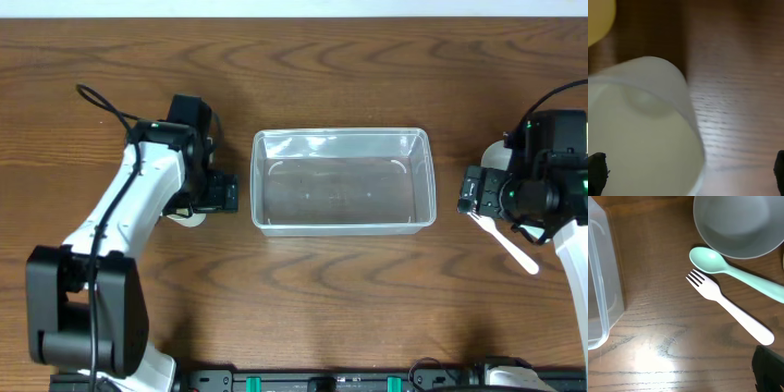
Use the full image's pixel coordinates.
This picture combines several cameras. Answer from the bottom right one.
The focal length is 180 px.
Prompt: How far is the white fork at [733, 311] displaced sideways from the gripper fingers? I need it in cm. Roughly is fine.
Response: right 10 cm

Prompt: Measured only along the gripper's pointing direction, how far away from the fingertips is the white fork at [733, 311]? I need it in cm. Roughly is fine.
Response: 15 cm

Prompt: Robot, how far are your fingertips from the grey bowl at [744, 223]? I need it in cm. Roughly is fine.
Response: 23 cm

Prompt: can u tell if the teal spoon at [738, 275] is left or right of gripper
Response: right

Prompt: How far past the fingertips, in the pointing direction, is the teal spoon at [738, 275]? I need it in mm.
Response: 167 mm

